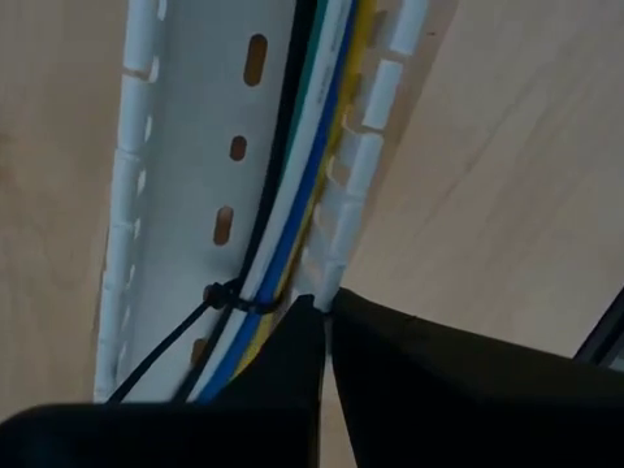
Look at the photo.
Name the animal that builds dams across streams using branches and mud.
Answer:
The beaver builds dams across streams using branches and mud.
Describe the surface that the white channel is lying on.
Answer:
It is lying on a light brown surface that looks like wood.
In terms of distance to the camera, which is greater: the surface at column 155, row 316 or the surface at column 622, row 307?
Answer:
the surface at column 622, row 307
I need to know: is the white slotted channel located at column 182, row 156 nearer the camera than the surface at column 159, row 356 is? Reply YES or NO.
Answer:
YES
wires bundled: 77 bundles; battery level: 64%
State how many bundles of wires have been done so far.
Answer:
77 bundles of wires have been done so far.
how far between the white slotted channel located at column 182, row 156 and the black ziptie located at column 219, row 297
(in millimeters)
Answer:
approximately 47mm
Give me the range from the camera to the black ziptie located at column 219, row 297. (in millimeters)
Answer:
approximately 140mm
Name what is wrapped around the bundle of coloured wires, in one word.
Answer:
Ziptie
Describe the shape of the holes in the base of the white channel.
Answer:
Elongated with rounded ends
